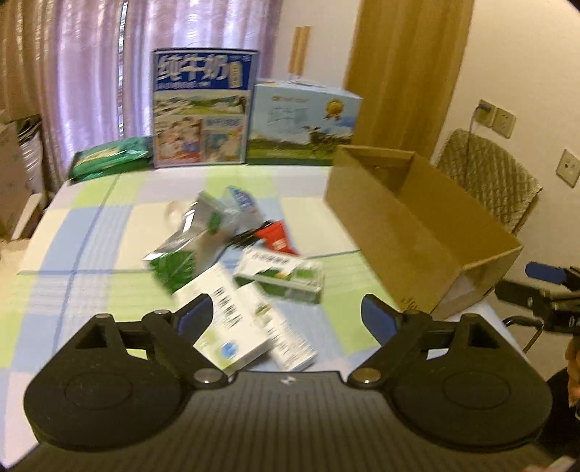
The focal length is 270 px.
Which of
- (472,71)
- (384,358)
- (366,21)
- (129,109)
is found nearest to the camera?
(384,358)

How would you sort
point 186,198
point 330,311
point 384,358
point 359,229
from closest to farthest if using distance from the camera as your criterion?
point 384,358, point 330,311, point 359,229, point 186,198

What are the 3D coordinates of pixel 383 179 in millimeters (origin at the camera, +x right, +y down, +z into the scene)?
(214, -119, 575)

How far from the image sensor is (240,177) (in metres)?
0.592

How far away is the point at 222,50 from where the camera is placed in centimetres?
45.0

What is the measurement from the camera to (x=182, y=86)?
0.473 metres

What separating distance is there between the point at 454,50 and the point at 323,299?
3.371 feet

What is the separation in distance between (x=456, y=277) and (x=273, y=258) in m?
0.242

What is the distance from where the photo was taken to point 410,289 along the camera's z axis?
0.342 m

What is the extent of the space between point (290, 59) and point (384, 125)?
52.3 centimetres

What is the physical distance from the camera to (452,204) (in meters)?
0.475

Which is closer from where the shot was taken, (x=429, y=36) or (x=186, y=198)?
(x=186, y=198)

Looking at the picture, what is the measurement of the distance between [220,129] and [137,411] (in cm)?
60.2

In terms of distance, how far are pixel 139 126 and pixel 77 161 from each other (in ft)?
3.111

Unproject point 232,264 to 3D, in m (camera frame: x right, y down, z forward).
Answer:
(-0.083, 0.048, 0.392)

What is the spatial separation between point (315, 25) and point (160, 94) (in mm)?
704

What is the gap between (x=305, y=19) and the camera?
34.05 inches

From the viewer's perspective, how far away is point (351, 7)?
1.935ft

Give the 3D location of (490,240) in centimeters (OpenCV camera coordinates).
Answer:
(36.8, 1.4, 39.2)

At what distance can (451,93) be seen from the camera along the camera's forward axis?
0.830 m

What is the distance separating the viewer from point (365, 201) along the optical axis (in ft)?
1.398

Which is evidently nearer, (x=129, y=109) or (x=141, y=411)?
(x=141, y=411)

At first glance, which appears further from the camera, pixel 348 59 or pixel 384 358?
pixel 348 59
